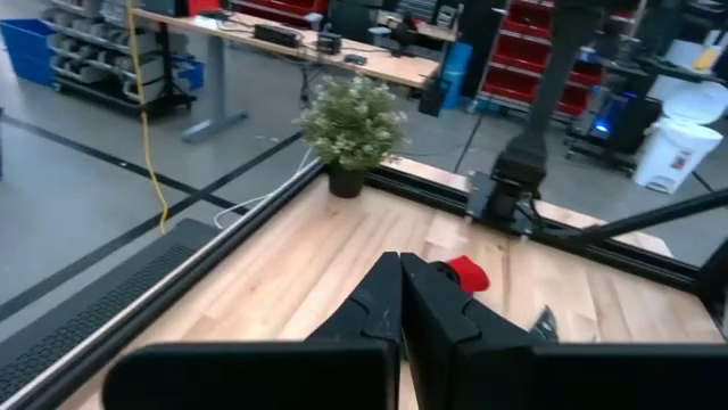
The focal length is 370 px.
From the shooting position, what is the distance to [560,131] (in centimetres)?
418.8

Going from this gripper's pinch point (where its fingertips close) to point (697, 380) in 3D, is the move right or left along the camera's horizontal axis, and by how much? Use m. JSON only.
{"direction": "right", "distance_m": 0.022}

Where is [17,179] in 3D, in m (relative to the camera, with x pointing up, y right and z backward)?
(0.152, -1.846, -1.926)

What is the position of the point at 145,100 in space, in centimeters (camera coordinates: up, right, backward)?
(75.0, -155.0, -255.0)

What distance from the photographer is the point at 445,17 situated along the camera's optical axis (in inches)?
166.21

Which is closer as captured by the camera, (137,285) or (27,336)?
(27,336)

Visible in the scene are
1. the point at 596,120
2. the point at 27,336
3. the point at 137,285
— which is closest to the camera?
the point at 27,336

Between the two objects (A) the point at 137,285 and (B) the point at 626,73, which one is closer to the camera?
(A) the point at 137,285

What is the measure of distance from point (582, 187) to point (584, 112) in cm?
129.9

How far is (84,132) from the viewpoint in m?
2.429

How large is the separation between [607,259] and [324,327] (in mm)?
752

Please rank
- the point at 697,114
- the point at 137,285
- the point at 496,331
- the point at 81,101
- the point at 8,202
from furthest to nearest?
the point at 697,114 > the point at 81,101 > the point at 8,202 > the point at 137,285 > the point at 496,331

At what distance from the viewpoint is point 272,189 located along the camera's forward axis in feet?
7.465

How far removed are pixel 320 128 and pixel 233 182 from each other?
1823 mm

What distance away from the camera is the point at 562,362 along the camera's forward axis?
35mm

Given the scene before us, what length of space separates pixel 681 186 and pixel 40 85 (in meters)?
5.650

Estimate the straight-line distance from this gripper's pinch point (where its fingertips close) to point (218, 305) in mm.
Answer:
402

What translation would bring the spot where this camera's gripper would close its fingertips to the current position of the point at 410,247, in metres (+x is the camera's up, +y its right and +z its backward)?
(-0.046, 0.061, -0.504)

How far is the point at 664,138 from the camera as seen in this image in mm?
3158

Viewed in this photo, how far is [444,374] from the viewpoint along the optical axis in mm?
63

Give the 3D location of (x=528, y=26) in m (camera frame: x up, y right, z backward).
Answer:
(1.902, 1.693, -3.831)

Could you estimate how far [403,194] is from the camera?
0.745 meters

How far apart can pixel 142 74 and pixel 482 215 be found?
267.8cm

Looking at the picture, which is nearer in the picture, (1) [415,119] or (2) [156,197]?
(2) [156,197]

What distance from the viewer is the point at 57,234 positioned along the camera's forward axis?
1.658m

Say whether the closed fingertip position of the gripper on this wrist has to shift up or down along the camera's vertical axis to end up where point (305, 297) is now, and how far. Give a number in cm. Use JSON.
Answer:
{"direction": "down", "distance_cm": 9.8}

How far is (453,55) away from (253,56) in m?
2.515
